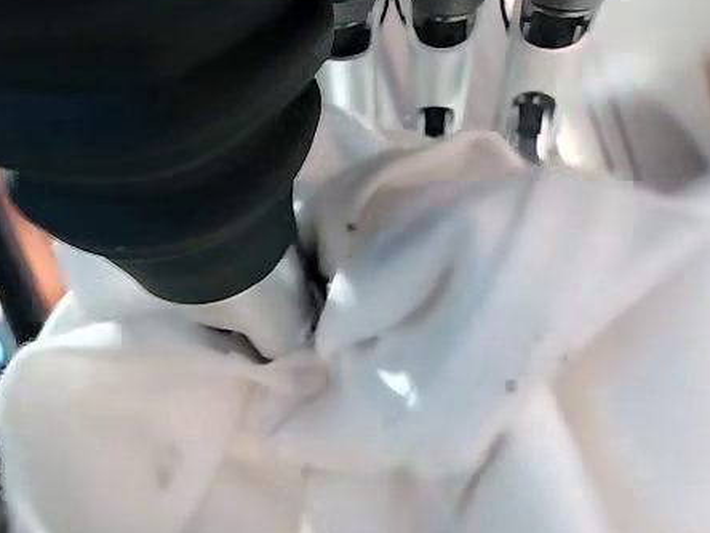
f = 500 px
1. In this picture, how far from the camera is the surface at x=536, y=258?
7.7 cm
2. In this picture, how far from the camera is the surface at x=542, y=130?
14.8 cm
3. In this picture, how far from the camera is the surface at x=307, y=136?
7.3 cm
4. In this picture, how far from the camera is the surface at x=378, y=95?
14.7 cm
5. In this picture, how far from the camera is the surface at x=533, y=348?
7.6 cm
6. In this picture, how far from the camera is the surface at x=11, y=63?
4.7 cm
